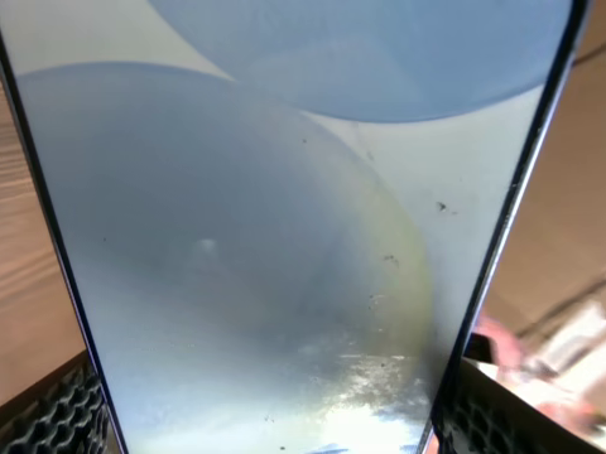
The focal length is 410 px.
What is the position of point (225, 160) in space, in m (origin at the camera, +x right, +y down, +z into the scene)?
(-0.012, -0.011, 0.065)

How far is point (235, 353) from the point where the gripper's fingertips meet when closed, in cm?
1.6

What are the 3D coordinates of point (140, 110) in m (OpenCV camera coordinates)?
(-0.024, -0.018, 0.060)

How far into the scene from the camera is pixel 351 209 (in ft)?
0.233

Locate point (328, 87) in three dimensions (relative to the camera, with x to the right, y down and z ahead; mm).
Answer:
(4, -21, 62)

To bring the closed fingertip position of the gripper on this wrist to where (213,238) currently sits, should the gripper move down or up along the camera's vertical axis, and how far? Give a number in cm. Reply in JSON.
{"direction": "up", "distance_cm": 3.2}

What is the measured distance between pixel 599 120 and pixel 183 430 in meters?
0.883

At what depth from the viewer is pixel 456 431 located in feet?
0.283

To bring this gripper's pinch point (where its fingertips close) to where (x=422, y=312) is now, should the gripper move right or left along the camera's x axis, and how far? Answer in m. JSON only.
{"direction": "right", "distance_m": 0.030}

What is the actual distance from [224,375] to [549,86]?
0.257ft

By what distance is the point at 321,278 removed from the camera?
0.252 ft

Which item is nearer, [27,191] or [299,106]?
[299,106]

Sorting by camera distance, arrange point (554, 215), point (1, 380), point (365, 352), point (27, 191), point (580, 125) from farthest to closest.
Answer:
point (554, 215) > point (580, 125) > point (1, 380) > point (27, 191) > point (365, 352)

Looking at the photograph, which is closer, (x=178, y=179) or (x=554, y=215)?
(x=178, y=179)

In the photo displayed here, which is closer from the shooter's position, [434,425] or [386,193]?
[386,193]

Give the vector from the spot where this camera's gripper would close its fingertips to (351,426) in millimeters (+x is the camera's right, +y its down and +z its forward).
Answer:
(18, 13, 1)

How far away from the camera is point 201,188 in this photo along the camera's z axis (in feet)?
0.218

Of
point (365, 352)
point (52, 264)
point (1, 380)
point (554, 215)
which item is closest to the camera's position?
point (365, 352)

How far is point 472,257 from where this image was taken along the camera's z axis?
78mm

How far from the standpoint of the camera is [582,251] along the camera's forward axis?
32.79 inches

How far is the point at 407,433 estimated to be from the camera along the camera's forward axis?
3.86 inches

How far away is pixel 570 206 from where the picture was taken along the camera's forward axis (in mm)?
816

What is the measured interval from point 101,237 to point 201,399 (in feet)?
0.140

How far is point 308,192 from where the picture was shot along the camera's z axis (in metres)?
0.069

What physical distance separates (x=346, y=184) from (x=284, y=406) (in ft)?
0.177
